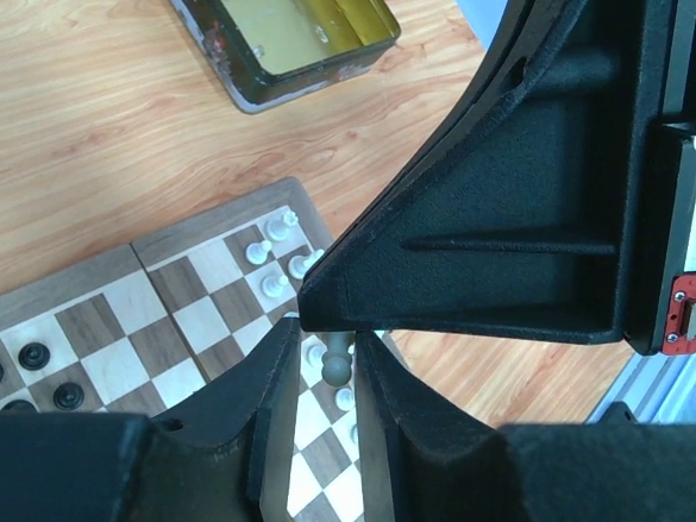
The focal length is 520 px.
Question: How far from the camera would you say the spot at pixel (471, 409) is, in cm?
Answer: about 46.3 cm

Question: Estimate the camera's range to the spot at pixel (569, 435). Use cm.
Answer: about 3.4 cm

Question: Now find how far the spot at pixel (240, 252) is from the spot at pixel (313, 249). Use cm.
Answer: about 6.0 cm

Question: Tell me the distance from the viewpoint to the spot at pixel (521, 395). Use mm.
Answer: about 500 mm

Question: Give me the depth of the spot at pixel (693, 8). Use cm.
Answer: about 9.8 cm

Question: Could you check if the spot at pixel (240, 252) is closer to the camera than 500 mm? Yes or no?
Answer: yes

